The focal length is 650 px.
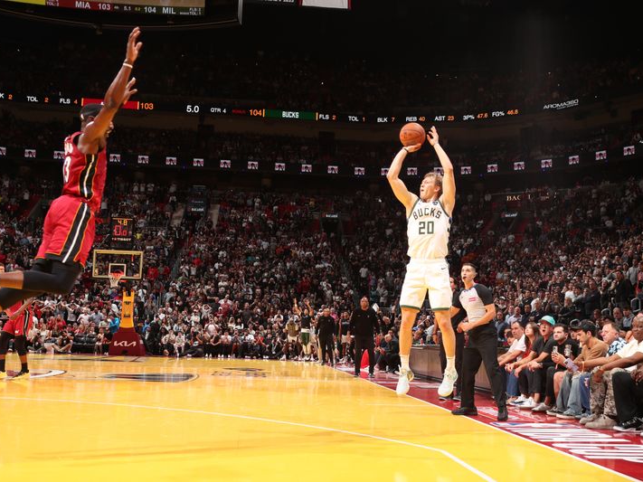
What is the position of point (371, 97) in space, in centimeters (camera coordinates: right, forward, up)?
(310, 4036, 895)

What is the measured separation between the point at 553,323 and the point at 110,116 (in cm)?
685

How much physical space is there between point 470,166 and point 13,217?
24.5 m

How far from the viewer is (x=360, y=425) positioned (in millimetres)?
6599

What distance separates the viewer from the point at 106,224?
31.9 m

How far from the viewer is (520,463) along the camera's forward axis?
15.7 ft

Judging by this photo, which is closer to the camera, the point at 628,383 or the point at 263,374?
the point at 628,383

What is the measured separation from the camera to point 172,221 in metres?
35.6

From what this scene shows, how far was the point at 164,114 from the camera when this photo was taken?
3966 centimetres

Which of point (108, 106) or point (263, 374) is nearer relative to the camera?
point (108, 106)

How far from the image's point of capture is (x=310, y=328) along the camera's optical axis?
23.9m

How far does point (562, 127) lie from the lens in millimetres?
37305

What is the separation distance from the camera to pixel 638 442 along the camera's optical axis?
615 centimetres

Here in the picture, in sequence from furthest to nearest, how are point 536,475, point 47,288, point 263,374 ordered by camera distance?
point 263,374 → point 47,288 → point 536,475

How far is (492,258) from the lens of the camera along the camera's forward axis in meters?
31.1

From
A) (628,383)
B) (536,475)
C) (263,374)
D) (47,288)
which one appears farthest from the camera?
(263,374)

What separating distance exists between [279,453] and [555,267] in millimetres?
24131

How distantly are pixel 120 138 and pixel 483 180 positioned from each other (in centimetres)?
2173

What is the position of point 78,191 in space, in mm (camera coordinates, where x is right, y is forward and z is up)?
(-2118, 5693, 433)

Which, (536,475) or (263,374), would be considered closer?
(536,475)

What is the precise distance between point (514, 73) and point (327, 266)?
17.6m

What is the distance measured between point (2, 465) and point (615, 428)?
5.96 m

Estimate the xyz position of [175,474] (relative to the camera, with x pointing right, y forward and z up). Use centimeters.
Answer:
(-92, 413, -148)
